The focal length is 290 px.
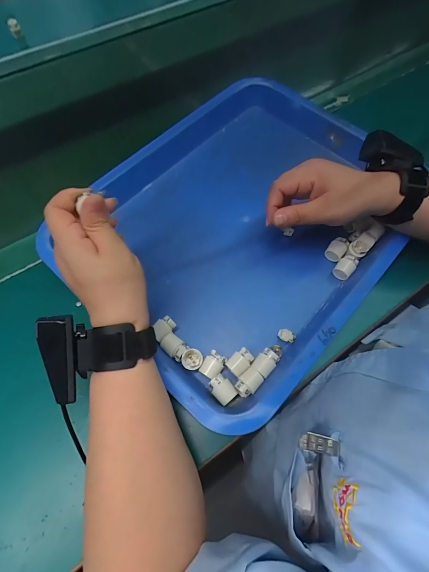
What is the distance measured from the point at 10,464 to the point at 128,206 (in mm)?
344

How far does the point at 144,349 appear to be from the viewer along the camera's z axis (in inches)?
9.20

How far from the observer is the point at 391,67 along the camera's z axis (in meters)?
0.62

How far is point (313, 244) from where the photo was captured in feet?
1.24

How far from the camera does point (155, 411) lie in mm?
242

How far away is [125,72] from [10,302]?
60.1 cm

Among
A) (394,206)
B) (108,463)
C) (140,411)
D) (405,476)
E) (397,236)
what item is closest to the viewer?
(405,476)

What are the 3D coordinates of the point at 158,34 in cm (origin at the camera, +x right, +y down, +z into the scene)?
(-15.6, -70.1, 81.0)

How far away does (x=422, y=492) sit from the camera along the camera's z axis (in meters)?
0.15

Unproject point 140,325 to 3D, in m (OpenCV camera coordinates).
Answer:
(-0.061, 0.033, 0.239)

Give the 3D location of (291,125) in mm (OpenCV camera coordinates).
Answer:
(122, -254, 460)

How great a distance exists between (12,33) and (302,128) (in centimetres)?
66.1

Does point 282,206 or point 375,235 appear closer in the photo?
point 282,206

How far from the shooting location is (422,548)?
137mm

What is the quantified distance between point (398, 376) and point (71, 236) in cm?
27.2

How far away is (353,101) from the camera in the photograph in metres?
0.57

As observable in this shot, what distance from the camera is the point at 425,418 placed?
0.595 feet

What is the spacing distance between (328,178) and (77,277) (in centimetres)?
24.8

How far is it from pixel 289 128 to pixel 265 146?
1.76 inches

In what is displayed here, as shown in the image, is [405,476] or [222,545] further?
[222,545]

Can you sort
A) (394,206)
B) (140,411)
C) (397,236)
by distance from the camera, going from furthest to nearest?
(397,236) → (394,206) → (140,411)

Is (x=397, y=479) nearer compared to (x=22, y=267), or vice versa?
(x=397, y=479)

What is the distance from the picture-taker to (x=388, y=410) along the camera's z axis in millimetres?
202
